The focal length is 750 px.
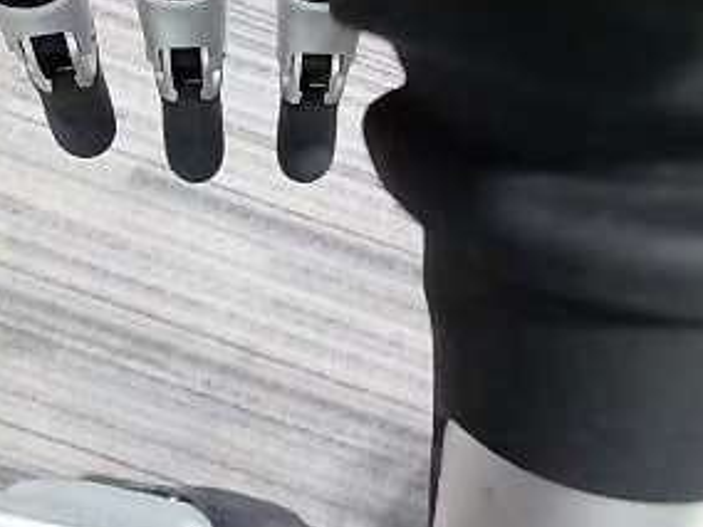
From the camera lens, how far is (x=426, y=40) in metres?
0.057

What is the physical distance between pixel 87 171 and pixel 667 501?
0.587m

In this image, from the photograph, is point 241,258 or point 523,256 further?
point 241,258

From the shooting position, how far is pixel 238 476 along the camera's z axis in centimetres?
53.2

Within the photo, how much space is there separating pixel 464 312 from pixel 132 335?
52.2 cm

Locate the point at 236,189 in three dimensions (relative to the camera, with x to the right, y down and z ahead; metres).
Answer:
(-0.094, -0.059, 0.610)

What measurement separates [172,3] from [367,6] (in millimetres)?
107

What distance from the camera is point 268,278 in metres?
0.588

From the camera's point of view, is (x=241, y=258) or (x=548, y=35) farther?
(x=241, y=258)

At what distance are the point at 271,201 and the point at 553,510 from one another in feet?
1.820

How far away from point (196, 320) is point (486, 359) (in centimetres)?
51.9

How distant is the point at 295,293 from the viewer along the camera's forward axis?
1.928 feet

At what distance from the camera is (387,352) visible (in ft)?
1.912

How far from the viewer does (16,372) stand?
0.531 m

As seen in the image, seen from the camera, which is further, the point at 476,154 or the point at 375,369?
the point at 375,369

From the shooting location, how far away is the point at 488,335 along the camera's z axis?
0.064m

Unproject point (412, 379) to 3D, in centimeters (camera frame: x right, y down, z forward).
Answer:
(4.6, 9.1, 57.9)

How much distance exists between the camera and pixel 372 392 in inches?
22.44

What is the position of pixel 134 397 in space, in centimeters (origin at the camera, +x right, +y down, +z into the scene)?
(-16.2, 10.0, 53.8)

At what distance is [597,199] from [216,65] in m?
0.141

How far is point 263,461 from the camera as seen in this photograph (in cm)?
53.8
